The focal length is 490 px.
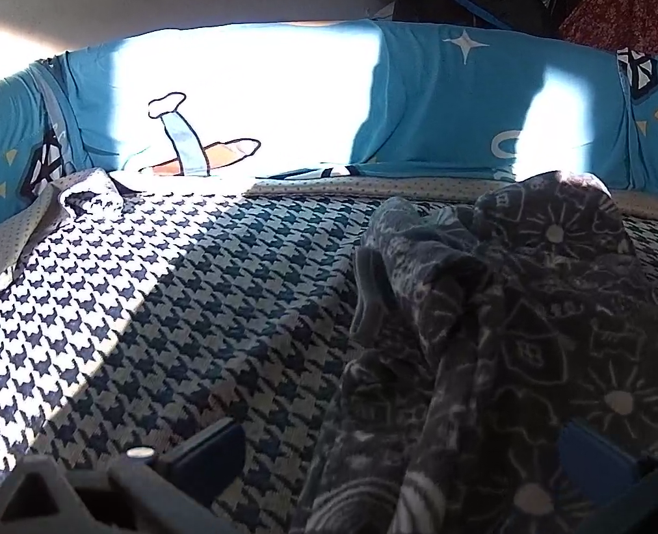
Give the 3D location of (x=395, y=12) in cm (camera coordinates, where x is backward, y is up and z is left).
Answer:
(-138.0, 81.4, -18.2)

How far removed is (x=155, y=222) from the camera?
1.472 feet

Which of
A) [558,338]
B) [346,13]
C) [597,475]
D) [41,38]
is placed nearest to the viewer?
[597,475]

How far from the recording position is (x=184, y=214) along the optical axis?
0.461m

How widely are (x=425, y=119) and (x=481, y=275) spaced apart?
0.305m

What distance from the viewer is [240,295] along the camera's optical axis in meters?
0.353

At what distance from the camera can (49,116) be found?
505mm

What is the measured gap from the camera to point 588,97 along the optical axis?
0.454 meters

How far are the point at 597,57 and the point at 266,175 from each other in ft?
1.299

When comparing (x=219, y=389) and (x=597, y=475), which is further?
(x=219, y=389)

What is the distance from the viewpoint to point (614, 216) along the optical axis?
1.160 ft

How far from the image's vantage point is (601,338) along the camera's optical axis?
234 millimetres

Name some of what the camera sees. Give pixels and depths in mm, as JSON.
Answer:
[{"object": "blue printed bumper", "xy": [437, 102], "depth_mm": 483}, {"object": "dark grey doodle-print garment", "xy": [522, 329], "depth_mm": 229}, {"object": "houndstooth cover", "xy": [145, 318], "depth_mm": 331}]

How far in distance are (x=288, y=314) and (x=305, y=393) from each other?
0.066 meters

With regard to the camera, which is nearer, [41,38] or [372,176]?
[372,176]

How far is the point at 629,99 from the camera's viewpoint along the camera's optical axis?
437mm

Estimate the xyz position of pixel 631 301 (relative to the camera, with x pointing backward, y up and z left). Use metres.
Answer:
(-0.261, -0.019, -0.188)

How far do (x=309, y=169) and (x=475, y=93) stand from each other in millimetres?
195
